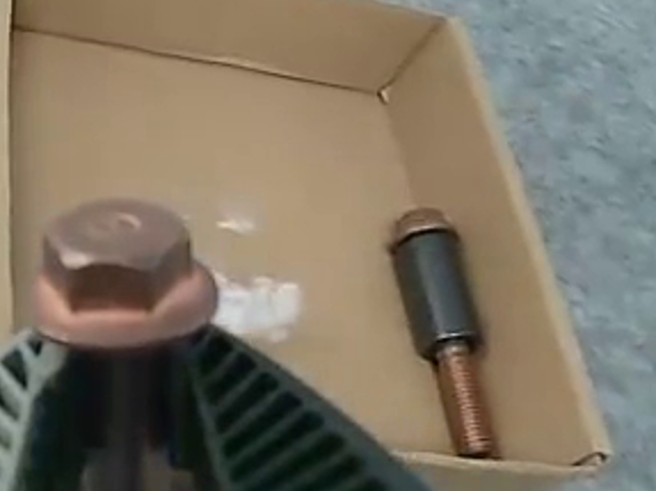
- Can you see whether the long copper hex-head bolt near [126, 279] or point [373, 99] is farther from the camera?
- The more distant is point [373, 99].
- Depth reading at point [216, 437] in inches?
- 4.1 inches from the camera.
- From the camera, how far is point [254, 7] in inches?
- 13.8 inches, roughly.
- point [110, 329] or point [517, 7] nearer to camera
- Point [110, 329] is closest.
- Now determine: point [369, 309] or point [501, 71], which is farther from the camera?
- Point [501, 71], it's more distant.
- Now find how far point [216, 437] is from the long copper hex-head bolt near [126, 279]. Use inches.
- The distance is about 0.8 inches.
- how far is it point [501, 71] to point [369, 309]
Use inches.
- About 6.4 inches, straight-line.
